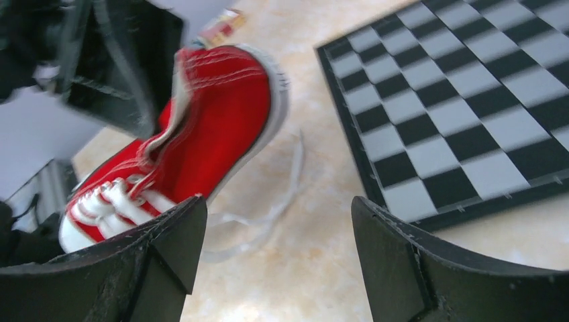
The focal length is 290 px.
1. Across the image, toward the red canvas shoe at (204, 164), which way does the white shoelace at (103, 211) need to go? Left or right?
right
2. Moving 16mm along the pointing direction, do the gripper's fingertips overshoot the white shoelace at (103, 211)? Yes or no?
No.
